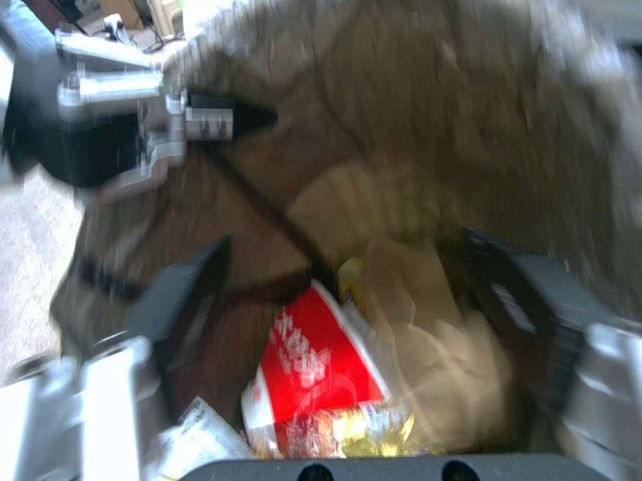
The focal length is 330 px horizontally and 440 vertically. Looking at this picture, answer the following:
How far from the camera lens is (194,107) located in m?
0.201

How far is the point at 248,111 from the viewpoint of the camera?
0.711 ft

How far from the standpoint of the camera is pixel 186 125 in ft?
0.670

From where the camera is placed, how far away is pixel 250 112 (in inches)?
8.55

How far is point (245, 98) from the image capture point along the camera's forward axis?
0.214m

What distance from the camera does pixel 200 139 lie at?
21.3 centimetres

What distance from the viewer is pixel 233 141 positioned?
0.225 metres
